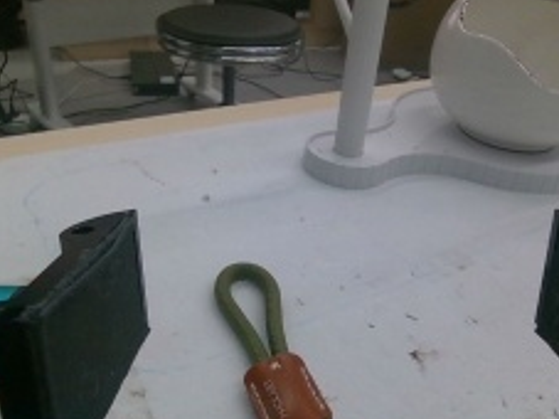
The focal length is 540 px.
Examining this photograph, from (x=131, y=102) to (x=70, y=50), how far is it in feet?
1.669

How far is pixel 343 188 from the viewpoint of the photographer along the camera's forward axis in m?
0.342

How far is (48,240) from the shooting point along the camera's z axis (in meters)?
0.273

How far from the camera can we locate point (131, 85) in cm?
213.7

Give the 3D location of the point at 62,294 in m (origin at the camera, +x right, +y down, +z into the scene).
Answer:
(-0.030, 0.012, 0.073)

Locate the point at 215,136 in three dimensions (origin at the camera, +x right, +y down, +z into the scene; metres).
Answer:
(-0.046, -0.052, 0.391)

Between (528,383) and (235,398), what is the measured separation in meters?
0.122

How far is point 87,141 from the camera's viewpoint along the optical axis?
36.8cm

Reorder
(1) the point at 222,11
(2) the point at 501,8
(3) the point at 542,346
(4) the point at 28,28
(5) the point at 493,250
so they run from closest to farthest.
(3) the point at 542,346 < (5) the point at 493,250 < (2) the point at 501,8 < (1) the point at 222,11 < (4) the point at 28,28

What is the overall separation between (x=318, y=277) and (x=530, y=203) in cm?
17.1

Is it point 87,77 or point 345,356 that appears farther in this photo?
point 87,77

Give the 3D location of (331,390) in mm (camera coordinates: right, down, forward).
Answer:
(20, 71, 205)

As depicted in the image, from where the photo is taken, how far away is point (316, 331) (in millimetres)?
232

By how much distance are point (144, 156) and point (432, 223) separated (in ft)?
0.619

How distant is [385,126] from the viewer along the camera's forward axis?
40.1 cm

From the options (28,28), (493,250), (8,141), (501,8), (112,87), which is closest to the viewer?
(493,250)

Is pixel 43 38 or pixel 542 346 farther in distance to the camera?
pixel 43 38

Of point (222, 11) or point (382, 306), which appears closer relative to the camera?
point (382, 306)

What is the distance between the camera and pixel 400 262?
28.0 cm

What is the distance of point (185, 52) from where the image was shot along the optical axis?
42.44 inches

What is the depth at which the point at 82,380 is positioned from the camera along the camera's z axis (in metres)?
0.077

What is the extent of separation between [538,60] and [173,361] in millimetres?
366

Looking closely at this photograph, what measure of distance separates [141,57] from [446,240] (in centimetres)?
217.1
